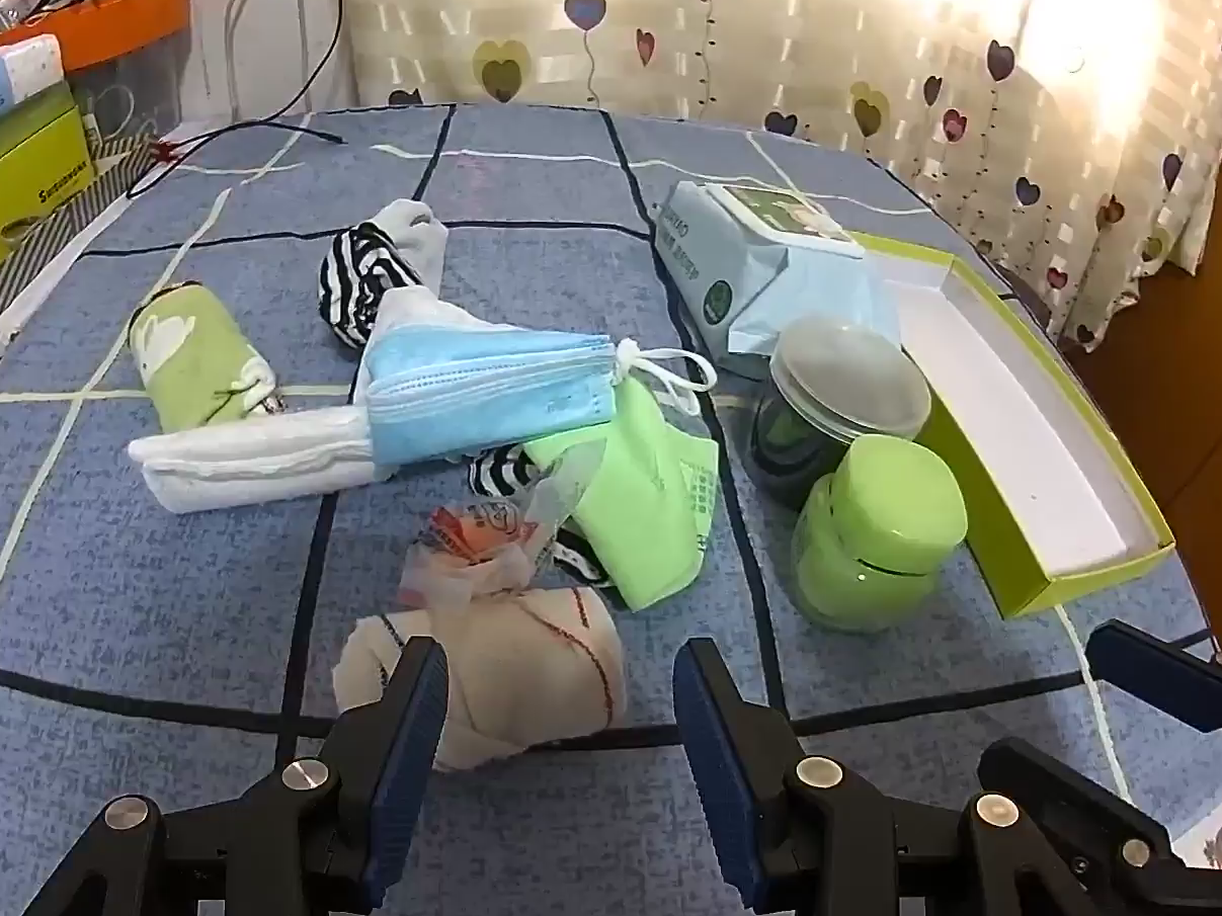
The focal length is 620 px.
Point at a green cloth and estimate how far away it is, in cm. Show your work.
Position in the image: (646, 508)
Endpoints: (605, 423), (699, 569)
Size in the image = √((699 - 605)² + (569 - 423)²) = 174 px
Actual size ≈ 6.1 cm
Depth = focal length × actual size / size in the image = 620 × 6.1 / 174 = 21.7 cm
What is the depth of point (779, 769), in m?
0.078
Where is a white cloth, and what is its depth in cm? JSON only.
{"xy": [534, 664], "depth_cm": 15.8}
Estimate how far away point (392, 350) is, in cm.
20.8
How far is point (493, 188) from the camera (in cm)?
42.7
